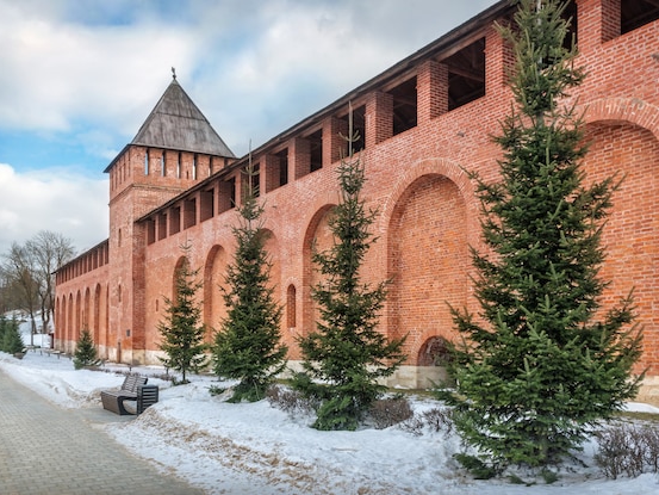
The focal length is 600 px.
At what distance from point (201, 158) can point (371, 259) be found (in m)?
21.5

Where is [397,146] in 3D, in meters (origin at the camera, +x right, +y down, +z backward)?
(1.61, -2.41, -14.22)

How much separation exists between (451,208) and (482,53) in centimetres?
460

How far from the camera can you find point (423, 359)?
13796 millimetres

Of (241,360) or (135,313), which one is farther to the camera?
(135,313)

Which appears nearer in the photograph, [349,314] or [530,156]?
[530,156]

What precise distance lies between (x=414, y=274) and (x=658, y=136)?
6.28 m

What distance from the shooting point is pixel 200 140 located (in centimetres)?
3438

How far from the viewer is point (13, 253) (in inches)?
2288

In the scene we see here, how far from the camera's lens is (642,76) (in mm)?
9351

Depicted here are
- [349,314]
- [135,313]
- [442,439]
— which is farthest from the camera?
[135,313]

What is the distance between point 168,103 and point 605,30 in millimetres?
28957

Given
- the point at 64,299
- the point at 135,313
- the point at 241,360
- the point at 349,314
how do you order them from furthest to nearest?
1. the point at 64,299
2. the point at 135,313
3. the point at 241,360
4. the point at 349,314

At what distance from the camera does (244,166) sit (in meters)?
21.3

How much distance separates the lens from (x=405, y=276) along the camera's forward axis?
14.3 meters

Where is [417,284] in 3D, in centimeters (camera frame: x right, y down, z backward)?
(206, 86, -1395)

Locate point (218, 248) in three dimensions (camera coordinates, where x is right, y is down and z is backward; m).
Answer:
(-4.45, 0.05, -23.99)

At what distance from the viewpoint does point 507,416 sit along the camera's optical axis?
21.5 ft

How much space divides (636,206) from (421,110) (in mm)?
5499

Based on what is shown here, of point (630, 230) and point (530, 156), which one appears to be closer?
point (530, 156)

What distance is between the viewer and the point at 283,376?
740 inches

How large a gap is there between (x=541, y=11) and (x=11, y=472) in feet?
27.0

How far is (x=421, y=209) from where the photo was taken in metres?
13.9
